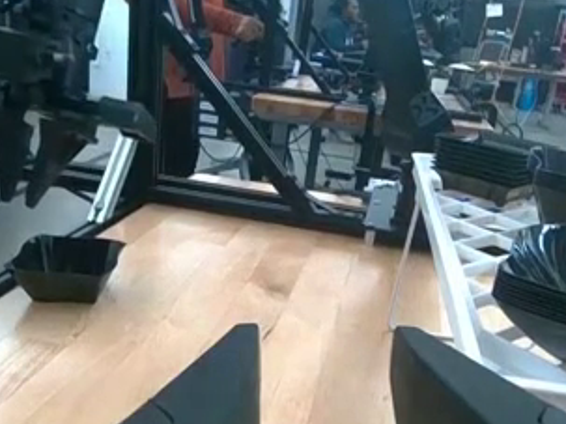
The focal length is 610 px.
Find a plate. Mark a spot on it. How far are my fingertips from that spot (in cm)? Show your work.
Where the fingertips would meet: at (328, 370), depth ≈ 10.9 cm
Plate: at (70, 266), depth ≈ 54.7 cm
Forward = object depth − fingertip depth = 54.7 − 10.9 = 43.8 cm
Right of the fingertips ≈ -19.1 cm
Down from the fingertips ≈ -1.9 cm
Total distance = √(forward² + right² + down²) = √(43.8² + (-19.1)² + (-1.9)²) = 47.8 cm
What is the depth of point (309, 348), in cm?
49.2
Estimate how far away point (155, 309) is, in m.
0.526
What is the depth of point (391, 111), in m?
0.668
